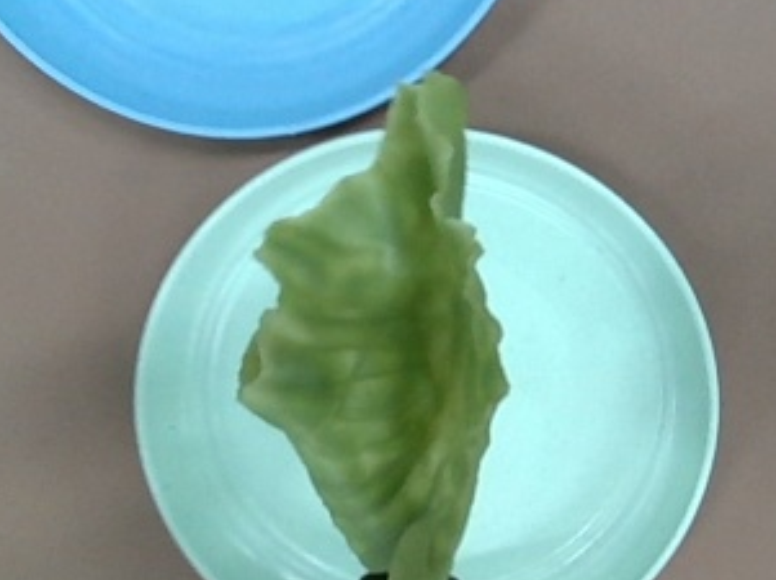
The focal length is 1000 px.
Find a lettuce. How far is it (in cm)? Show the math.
Pixel: (369, 367)
Edges: (256, 413), (503, 374)
Span in pixels = sqrt((503 - 256)^2 + (413 - 374)^2) = 250 px
Real span ≈ 3.5 cm
Distance = focal length * real span / span in pixels = 1000 * 3.5 / 250 = 14.0 cm
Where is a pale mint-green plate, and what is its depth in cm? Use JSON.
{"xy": [604, 431], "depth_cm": 35.5}
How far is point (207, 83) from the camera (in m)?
0.326
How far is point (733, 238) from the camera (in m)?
0.354
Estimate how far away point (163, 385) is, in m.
0.345
